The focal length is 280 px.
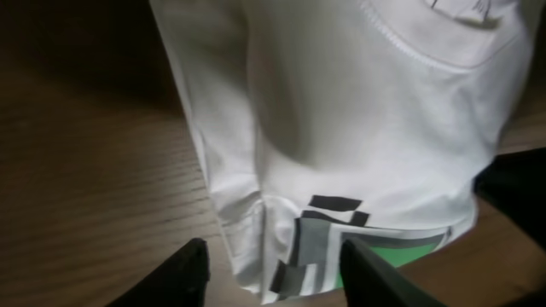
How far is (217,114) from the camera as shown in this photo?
131 mm

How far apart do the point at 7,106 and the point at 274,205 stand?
0.13 meters

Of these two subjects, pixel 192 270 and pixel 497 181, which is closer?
pixel 192 270

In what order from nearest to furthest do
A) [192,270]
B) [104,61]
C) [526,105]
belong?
[192,270] < [104,61] < [526,105]

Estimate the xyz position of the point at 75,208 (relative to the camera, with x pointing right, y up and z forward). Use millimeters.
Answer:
(-102, -28, 140)

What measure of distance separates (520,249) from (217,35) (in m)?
0.33

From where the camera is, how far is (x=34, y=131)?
123 mm

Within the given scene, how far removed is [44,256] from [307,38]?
17.2cm

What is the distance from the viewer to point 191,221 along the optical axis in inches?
6.31

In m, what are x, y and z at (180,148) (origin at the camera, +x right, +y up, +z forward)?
(-0.049, 0.003, 0.144)

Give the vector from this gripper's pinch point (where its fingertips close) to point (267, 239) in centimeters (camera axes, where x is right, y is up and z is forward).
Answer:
(-0.3, -1.4, 6.0)

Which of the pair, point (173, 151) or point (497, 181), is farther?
point (497, 181)

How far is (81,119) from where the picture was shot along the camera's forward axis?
127 millimetres

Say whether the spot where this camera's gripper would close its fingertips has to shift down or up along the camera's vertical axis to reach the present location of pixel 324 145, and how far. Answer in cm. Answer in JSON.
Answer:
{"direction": "up", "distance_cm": 3.8}

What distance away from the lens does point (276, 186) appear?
143mm

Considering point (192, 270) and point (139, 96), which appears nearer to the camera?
point (192, 270)

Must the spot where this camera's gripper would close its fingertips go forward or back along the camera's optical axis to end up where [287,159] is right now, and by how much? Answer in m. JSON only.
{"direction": "forward", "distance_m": 0.043}

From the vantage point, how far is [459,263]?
0.25 metres

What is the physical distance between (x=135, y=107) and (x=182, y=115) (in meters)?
0.02

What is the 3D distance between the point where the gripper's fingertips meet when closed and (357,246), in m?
0.03

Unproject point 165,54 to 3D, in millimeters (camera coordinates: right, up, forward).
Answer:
(-50, 46, 126)

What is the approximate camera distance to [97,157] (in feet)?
0.44

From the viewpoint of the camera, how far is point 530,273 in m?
0.28

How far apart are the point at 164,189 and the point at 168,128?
35 millimetres

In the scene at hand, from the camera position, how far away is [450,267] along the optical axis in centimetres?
24.3

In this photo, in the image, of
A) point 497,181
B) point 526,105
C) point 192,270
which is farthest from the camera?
point 526,105
